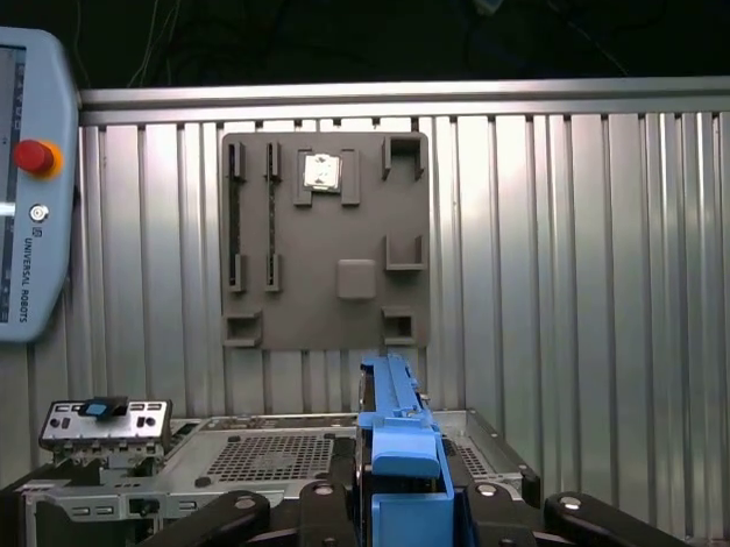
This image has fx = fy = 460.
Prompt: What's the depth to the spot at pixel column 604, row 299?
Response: 18.6 inches.

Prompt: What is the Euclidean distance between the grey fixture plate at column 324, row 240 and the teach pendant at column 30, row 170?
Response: 10.7 inches.

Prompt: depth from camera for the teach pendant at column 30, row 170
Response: 16.3 inches.

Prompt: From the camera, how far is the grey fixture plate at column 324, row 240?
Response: 18.1 inches.

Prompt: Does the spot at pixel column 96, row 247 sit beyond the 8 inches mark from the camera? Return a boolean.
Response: True

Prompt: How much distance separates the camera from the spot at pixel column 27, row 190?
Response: 16.9 inches.

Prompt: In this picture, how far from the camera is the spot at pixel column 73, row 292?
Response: 18.2 inches.

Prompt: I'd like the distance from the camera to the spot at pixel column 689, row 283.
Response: 18.7 inches.

